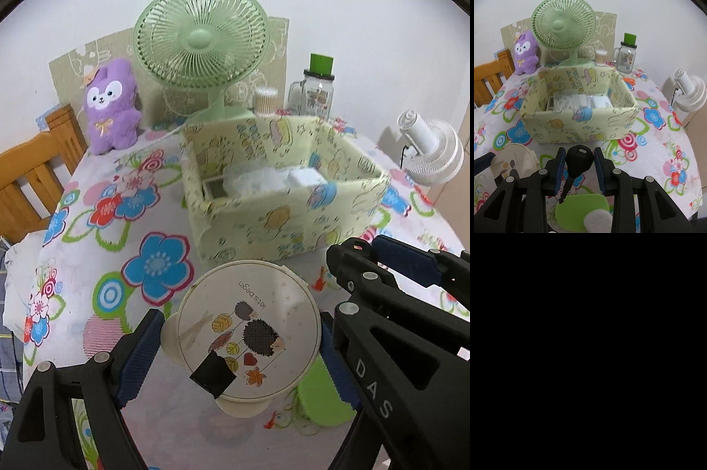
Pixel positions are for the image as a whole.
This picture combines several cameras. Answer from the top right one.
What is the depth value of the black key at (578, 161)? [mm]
About 110 millimetres from the camera.
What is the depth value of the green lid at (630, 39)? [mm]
About 347 millimetres from the camera.
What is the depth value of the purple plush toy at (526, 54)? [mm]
About 376 millimetres from the camera.
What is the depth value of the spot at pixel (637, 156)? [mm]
About 213 millimetres from the camera.
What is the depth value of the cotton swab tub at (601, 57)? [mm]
About 462 millimetres from the camera.
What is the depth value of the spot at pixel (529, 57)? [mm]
About 393 millimetres from the camera.
